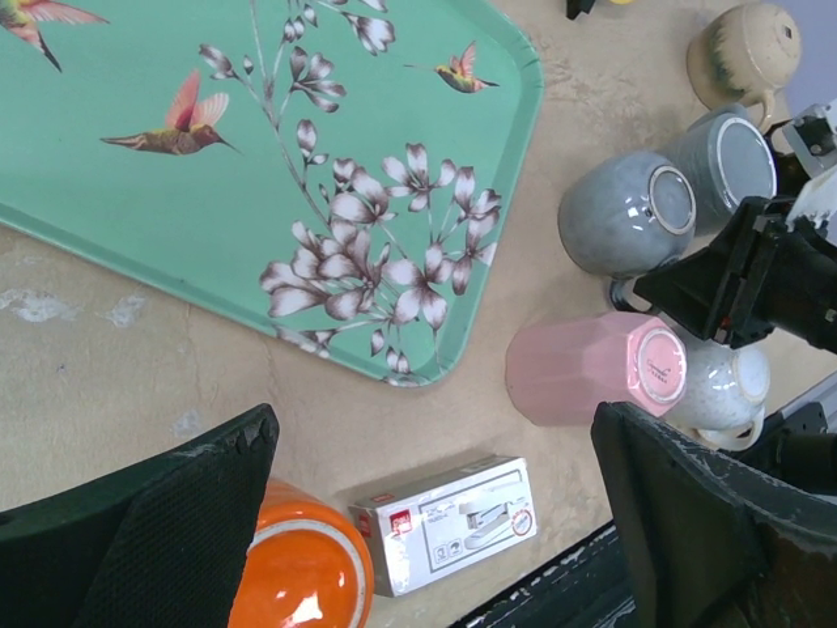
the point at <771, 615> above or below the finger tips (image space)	below
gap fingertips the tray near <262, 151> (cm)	25.9
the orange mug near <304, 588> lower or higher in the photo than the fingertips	lower
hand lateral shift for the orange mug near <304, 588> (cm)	left by 6.7
